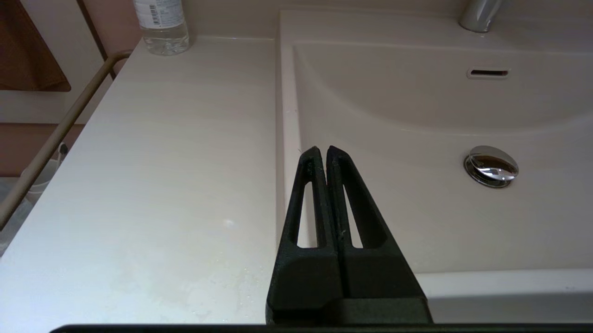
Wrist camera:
The camera is separated from the point at (53, 68) by 0.574 m.
The camera sees the point at (260, 104) at a depth of 0.409 m.
The distance from the camera to the point at (232, 243) is 0.269 m.
Behind the point at (17, 192), at a greater camera distance, sits the point at (532, 103), by 0.135 m.
The point at (260, 104) and the point at (503, 149) sit about 0.385 m from each other.
The z-distance from the camera to the point at (339, 29) is 0.445 m.
The point at (503, 149) sits 0.471 m from the camera.
